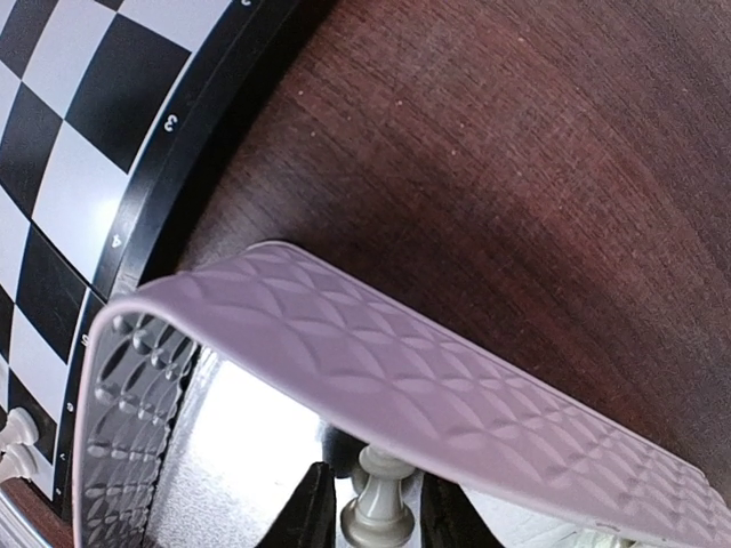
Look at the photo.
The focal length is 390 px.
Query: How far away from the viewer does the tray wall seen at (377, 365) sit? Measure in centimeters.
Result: 5.6 centimetres
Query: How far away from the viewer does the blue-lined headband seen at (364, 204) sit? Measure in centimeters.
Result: not in view
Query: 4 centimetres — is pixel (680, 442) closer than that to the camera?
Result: no
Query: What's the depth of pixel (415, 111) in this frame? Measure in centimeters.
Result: 8.0 centimetres
